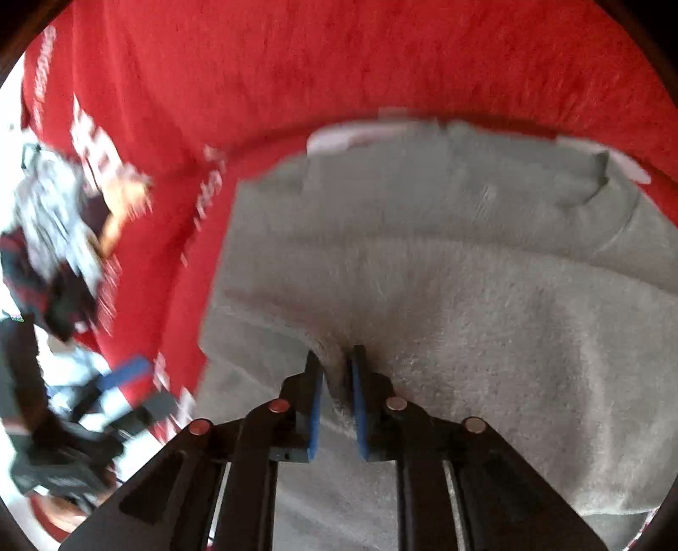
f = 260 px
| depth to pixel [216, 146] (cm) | 25.4 |
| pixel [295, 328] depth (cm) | 14.3 |
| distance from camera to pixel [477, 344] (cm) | 11.6 |
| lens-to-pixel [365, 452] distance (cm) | 7.1 |
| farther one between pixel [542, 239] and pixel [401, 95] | pixel [401, 95] |
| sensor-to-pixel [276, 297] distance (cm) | 16.7 |
